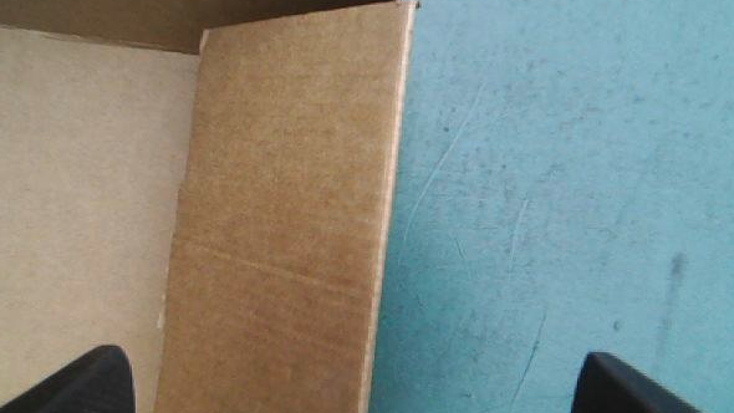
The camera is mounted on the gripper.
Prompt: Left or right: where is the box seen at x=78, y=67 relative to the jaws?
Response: left

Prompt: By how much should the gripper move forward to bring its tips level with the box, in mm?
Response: 191 millimeters

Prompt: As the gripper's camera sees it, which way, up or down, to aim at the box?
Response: up

